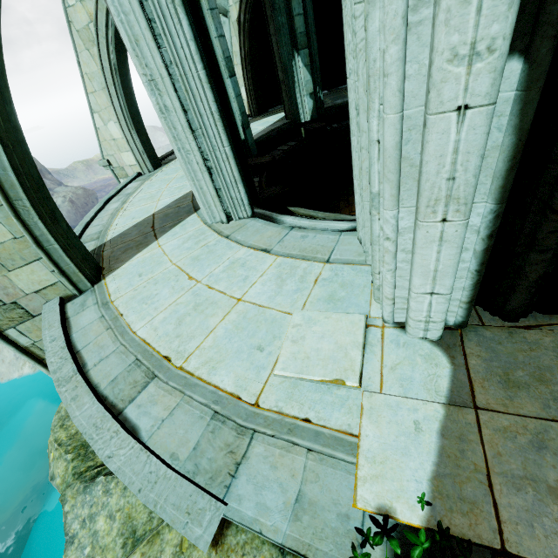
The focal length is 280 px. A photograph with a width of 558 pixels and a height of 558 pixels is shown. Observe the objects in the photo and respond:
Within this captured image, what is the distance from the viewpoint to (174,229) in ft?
18.3

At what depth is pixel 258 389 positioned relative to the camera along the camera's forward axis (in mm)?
2602

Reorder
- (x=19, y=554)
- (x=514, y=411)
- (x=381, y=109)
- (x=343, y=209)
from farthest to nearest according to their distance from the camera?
1. (x=19, y=554)
2. (x=343, y=209)
3. (x=514, y=411)
4. (x=381, y=109)

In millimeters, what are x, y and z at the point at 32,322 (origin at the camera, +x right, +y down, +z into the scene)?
(-4021, 705, 4555)

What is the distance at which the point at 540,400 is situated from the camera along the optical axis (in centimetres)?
201

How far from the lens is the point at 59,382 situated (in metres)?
3.13

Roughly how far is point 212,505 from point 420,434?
155cm

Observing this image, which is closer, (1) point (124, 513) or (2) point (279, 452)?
(2) point (279, 452)

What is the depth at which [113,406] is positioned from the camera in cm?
284

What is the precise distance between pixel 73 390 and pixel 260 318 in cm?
213

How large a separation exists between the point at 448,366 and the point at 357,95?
251 centimetres

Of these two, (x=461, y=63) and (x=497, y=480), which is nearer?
(x=461, y=63)

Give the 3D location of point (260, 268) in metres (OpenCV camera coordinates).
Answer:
(-0.27, -0.16, 3.98)

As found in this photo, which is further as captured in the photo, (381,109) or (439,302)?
(439,302)

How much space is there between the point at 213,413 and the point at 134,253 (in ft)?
12.6

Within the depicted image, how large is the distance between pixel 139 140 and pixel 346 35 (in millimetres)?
8296

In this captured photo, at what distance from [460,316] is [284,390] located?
1.70 metres

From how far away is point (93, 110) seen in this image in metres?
8.36

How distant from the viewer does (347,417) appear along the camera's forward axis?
2238 millimetres

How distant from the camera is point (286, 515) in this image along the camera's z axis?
1874 millimetres

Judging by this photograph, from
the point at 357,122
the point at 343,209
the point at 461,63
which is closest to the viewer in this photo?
the point at 461,63

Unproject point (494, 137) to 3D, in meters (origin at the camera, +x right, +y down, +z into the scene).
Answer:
(1.20, -0.79, 1.55)

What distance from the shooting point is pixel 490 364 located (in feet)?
7.44
